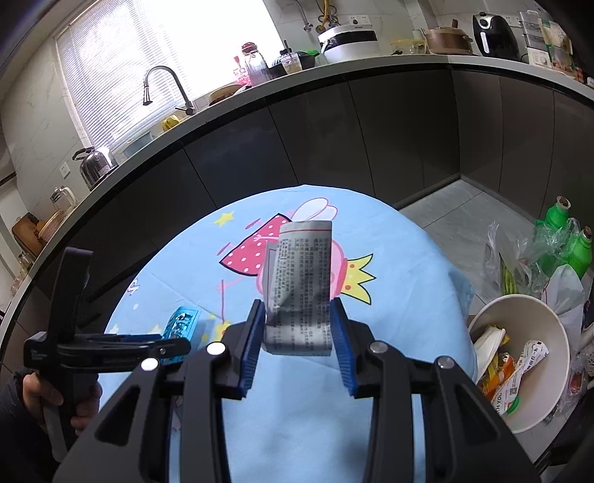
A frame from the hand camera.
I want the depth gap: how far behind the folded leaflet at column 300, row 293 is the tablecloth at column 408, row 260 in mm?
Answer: 105 millimeters
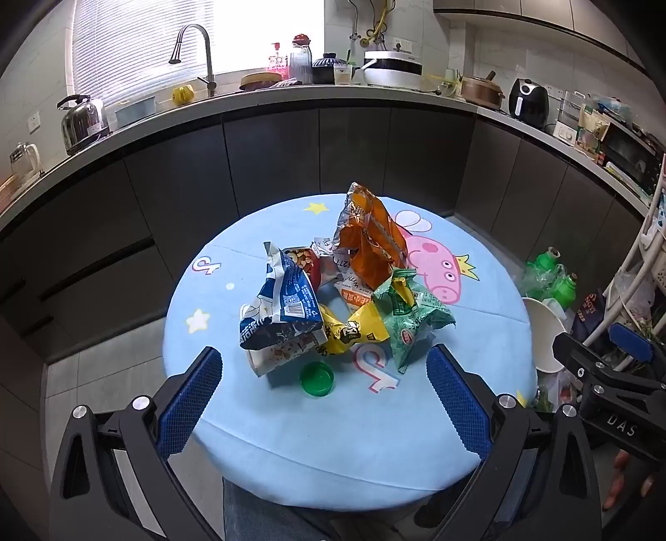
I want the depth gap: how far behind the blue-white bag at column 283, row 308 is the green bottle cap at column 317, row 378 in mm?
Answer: 51 millimeters
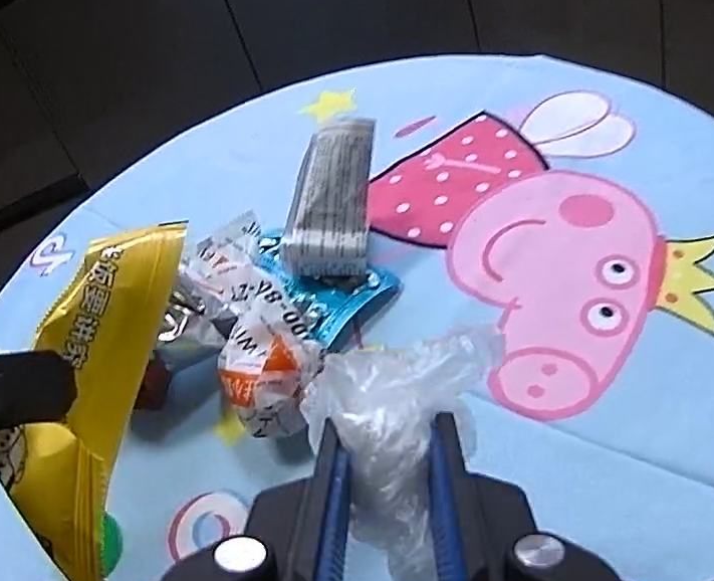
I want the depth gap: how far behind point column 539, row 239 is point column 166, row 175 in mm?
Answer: 173 millimeters
